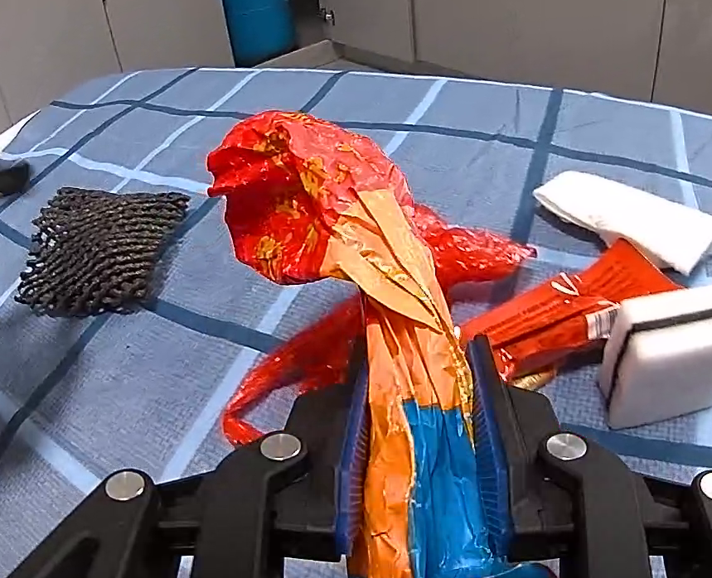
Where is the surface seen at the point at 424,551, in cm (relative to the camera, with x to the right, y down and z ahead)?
(1.1, 4.6, 8.0)

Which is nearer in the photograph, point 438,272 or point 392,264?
point 392,264

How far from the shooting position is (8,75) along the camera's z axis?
3.704 feet

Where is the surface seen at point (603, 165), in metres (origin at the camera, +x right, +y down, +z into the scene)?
(0.166, -0.081, 0.308)

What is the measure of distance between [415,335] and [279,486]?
0.155 feet

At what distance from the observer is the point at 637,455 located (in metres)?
0.174

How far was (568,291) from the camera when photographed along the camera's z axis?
228 mm

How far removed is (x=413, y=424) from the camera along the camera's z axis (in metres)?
0.097

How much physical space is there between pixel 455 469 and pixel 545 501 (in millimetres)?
24

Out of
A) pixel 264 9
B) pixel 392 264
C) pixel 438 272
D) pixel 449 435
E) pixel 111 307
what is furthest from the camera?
pixel 264 9

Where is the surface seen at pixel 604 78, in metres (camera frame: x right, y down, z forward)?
(0.607, -0.511, 1.073)

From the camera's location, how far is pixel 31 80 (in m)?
1.190

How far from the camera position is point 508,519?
0.066 m

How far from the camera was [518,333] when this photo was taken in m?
0.213

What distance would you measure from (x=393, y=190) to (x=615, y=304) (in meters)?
0.131

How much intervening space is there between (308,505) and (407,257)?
64 millimetres

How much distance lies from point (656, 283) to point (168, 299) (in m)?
0.257

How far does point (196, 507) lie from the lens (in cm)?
7.3

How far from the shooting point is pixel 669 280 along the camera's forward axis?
21.3 cm

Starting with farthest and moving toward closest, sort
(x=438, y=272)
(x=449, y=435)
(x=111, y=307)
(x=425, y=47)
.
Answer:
(x=425, y=47)
(x=111, y=307)
(x=438, y=272)
(x=449, y=435)

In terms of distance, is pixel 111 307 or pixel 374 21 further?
pixel 374 21

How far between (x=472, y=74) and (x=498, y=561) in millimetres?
1535

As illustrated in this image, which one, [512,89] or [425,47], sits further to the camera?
[425,47]
